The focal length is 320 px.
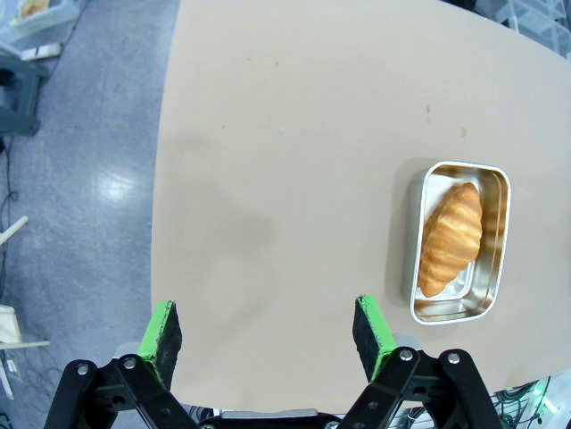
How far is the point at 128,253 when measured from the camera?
1.242 meters

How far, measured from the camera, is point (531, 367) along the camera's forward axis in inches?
16.62

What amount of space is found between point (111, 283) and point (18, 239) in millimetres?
607

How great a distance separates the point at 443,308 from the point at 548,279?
22.3cm

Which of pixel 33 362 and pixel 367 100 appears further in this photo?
pixel 33 362

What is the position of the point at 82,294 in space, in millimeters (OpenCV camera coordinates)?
(-933, 347, 1260)

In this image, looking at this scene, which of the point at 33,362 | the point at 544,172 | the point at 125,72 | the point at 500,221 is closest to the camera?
the point at 500,221

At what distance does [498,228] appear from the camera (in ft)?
1.146

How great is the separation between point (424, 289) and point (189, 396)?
1.133 feet

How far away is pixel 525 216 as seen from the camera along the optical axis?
38.5 cm

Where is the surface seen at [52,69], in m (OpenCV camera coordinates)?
(-1.101, -0.704, 1.128)

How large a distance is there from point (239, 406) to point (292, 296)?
18.3 cm

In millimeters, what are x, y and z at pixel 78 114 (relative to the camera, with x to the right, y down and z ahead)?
(-902, -453, 1165)

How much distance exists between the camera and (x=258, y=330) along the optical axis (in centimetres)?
38.5

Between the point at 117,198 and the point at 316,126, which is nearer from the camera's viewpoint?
the point at 316,126

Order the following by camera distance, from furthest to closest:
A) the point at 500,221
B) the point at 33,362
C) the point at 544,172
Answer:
1. the point at 33,362
2. the point at 544,172
3. the point at 500,221

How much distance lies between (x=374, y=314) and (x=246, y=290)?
10.74 inches

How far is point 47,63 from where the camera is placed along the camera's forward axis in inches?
44.14

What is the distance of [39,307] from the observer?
1.266 metres

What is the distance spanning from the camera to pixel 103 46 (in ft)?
3.698

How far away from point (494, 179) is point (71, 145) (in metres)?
1.486

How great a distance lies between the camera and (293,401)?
40.0 centimetres

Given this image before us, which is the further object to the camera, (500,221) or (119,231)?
(119,231)
